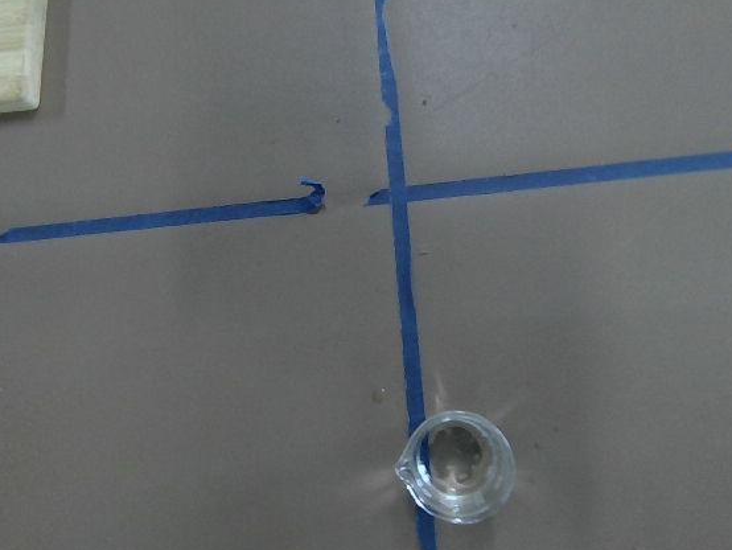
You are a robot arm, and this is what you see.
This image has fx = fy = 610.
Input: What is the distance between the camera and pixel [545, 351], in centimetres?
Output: ~35 cm
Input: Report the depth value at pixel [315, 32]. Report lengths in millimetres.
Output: ~395 mm
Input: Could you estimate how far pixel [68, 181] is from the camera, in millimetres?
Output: ~398 mm
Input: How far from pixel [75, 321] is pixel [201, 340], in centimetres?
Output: ~8 cm
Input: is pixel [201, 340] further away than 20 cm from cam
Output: yes
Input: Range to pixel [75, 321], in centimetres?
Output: ~38 cm
